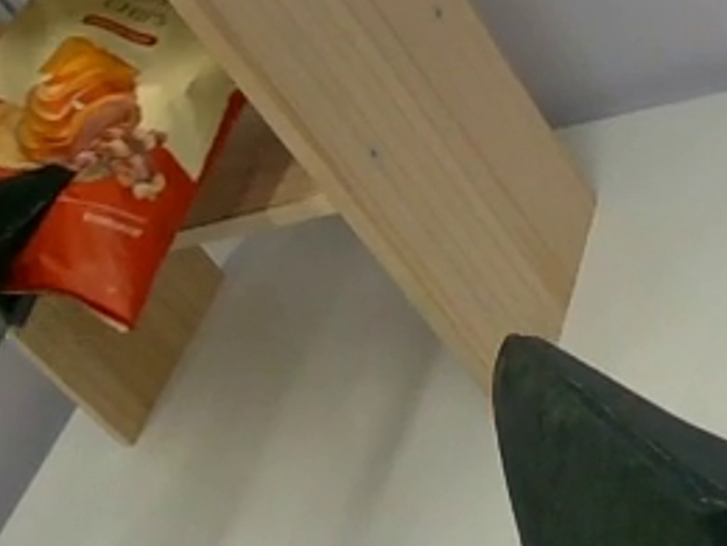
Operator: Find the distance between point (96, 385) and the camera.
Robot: ~91.2 cm
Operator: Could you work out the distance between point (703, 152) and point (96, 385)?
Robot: ~50.8 cm
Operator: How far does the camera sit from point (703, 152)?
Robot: ~78.8 cm
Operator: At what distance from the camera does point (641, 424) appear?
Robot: ~11.2 cm
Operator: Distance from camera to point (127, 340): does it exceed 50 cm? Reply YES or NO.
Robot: YES
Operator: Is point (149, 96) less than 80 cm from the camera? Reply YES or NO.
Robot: YES
